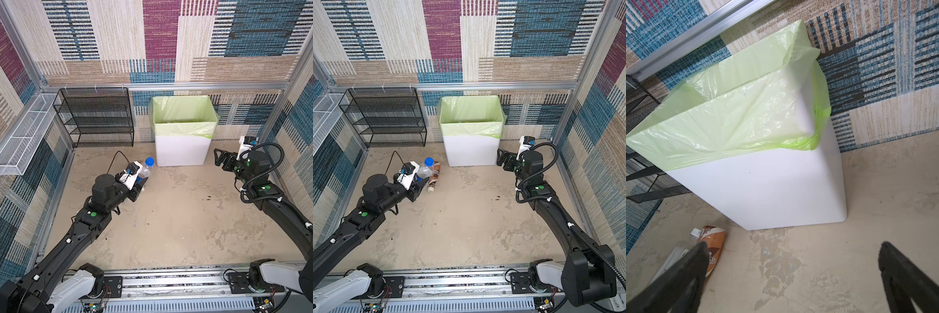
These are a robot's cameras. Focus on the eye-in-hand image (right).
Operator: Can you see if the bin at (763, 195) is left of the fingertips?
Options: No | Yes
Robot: Yes
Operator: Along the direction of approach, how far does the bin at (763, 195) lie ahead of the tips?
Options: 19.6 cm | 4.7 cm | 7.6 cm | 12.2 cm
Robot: 19.6 cm
